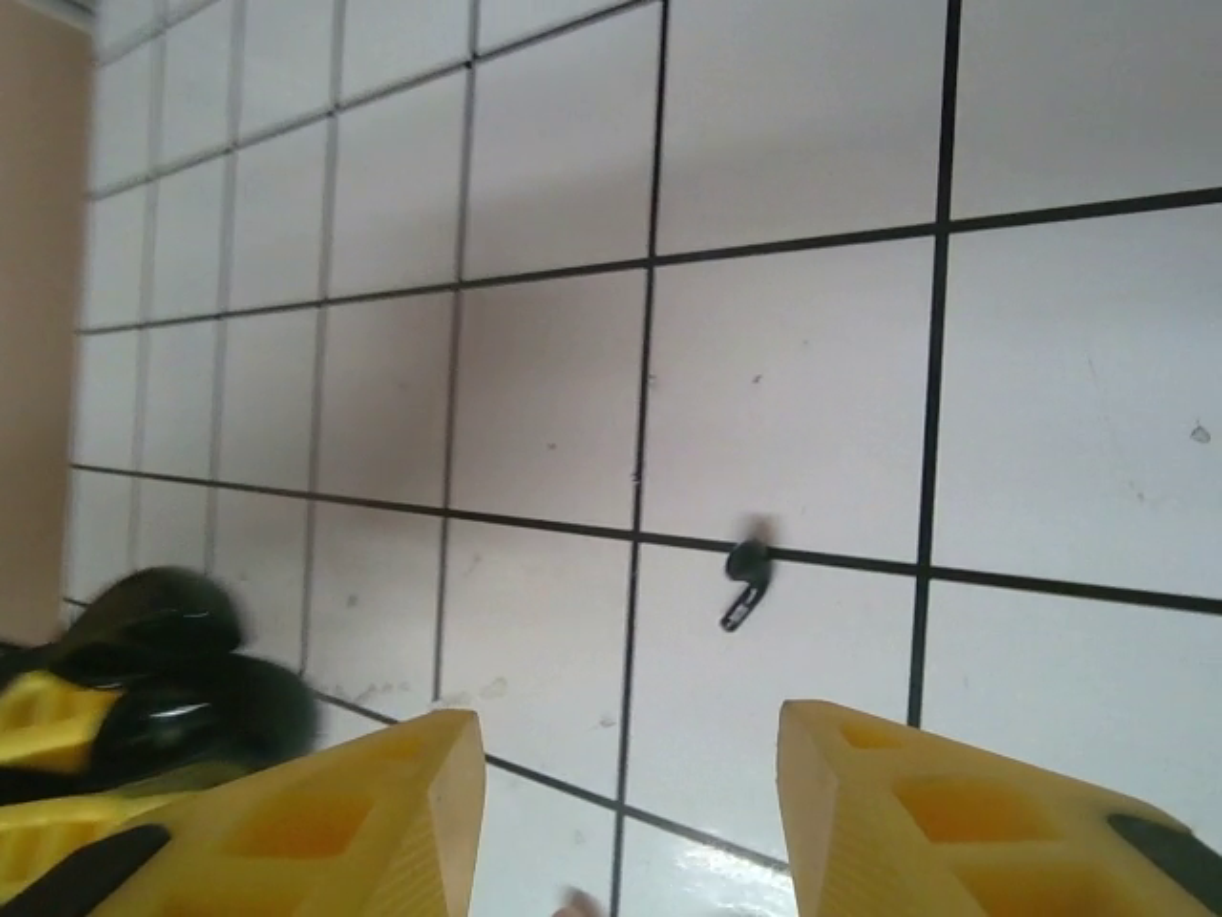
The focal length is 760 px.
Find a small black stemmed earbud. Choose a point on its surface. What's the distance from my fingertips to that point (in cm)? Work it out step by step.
Where the fingertips would meet: pixel (627, 744), depth ≈ 9.3 cm
Small black stemmed earbud: pixel (749, 564), depth ≈ 24.4 cm
Forward = object depth − fingertip depth = 24.4 − 9.3 = 15.1 cm
Right of the fingertips ≈ 4.3 cm
Down from the fingertips ≈ -0.3 cm
Total distance = √(forward² + right² + down²) = √(15.1² + 4.3² + (-0.3)²) = 15.7 cm
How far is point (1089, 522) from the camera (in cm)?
19.6
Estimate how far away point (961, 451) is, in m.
0.214
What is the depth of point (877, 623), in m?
0.226
